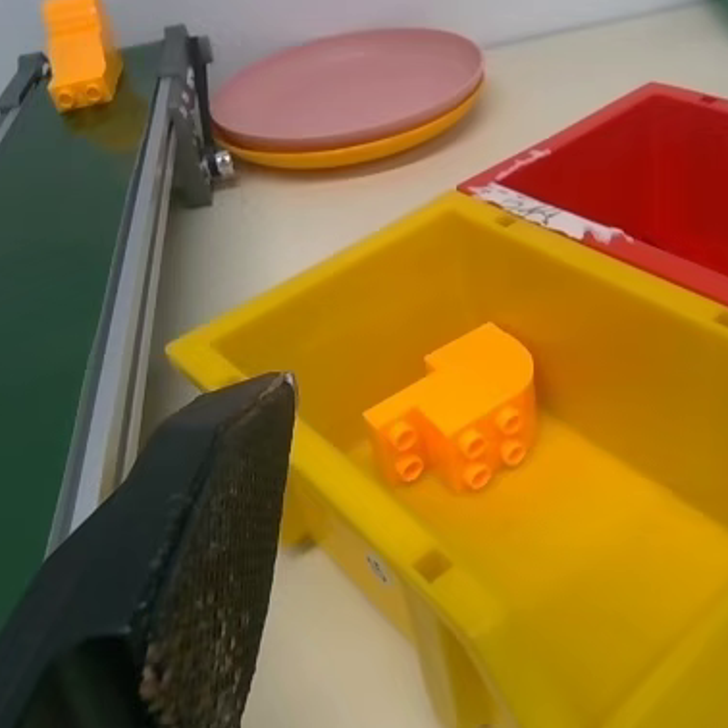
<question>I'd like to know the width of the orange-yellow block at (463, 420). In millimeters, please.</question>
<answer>64 mm.</answer>
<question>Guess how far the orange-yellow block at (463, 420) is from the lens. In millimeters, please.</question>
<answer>262 mm.</answer>
